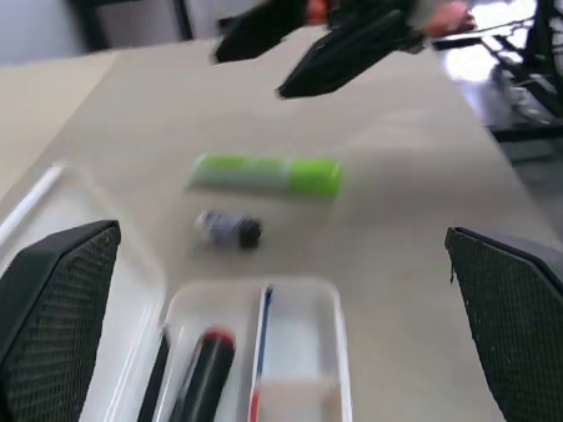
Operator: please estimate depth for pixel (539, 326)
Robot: Pixel (539, 326) sits about 7.4 cm away.
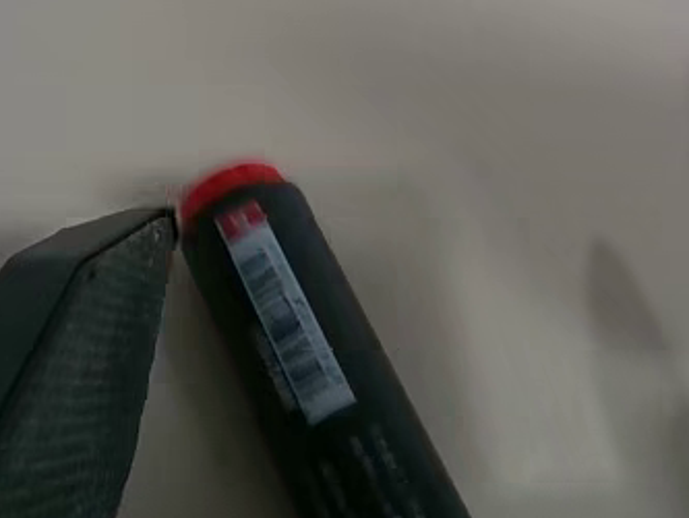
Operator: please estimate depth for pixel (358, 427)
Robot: Pixel (358, 427) sits about 9.9 cm away.
